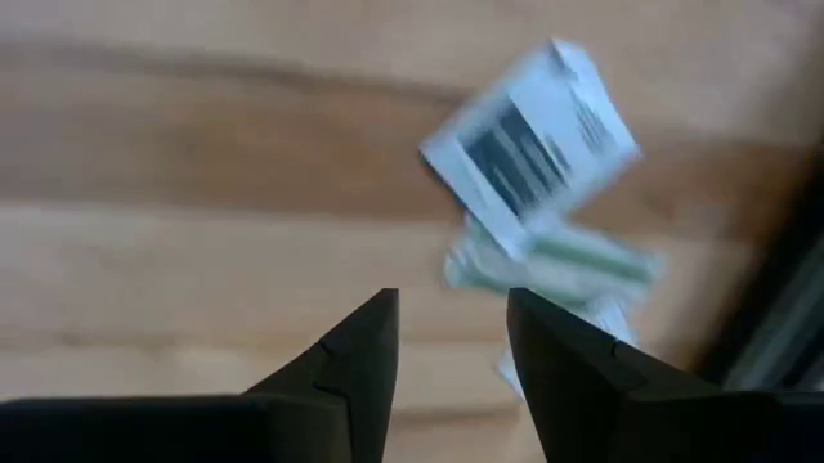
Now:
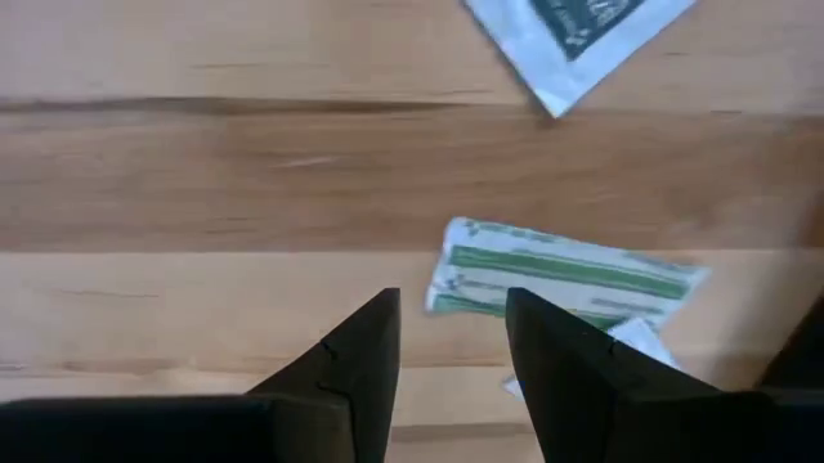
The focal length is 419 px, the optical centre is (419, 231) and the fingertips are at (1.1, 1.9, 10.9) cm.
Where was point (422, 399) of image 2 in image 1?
[418, 381]
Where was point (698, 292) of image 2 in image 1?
[655, 275]
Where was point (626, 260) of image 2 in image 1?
[598, 245]
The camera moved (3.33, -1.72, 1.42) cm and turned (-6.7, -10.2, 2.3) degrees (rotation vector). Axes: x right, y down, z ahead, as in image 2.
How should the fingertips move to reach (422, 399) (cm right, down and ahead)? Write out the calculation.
In image 1: (418, 381)
Lens distortion: small
Without the rotation = (418, 381) rotated by (6.7, 10.2, -2.3) degrees = (497, 328)
Shift in x = 497 - 422 = 75 px
Pixels from centre = 497 - 419 = 78 px
Depth = (focal length * move right - pixels from centre * move ahead) / shift = (419 * 3.33 - 78 * 1.42) / 75 = (1395.27 - 110.76) / 75 = 1284.51 / 75 = 17.1 cm
Right of the camera = (x - centre x) * depth / focal length = (422 - 419) * 17.1 / 419 = 0.1 cm
Down from the camera = (y - centre y) * depth / focal length = (399 - 231) * 17.1 / 419 = 6.9 cm
Offset = (right, down, depth) - fingertips = (0.1, 6.9, 17.1) - (1.1, 1.9, 10.9) = (-1.0, 5.0, 6.2) cm
Would closing now pinch that exact spot? no
